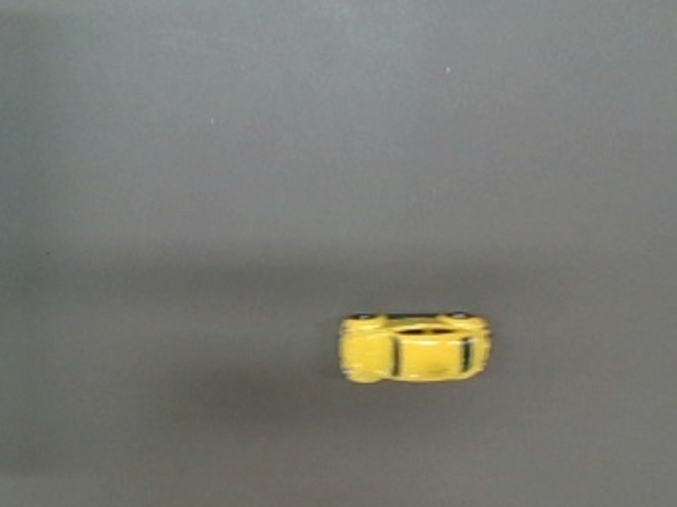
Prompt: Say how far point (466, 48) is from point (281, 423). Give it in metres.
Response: 0.301

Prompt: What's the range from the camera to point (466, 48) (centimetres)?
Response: 52.6

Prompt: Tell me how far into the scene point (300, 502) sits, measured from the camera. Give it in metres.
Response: 0.584

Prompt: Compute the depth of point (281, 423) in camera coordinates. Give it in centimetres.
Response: 57.1

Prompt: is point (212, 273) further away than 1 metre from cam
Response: no

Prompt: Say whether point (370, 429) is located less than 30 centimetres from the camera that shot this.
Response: no

